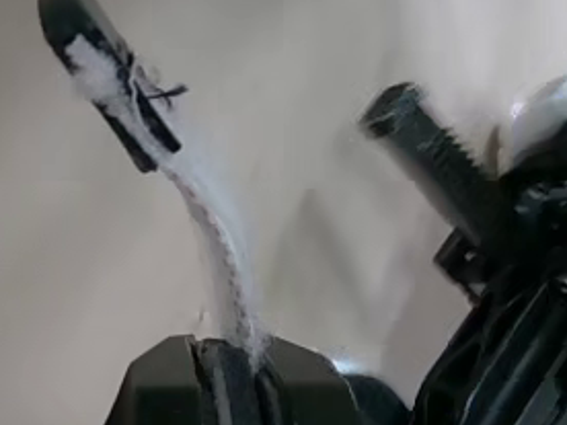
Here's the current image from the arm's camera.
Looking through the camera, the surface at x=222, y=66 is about 196 mm away.
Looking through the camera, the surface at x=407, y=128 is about 176 mm away.
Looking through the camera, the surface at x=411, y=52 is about 275 mm away.
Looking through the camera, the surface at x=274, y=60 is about 214 mm away.
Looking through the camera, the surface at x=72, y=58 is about 78 mm away.
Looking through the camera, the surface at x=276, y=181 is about 205 mm away.
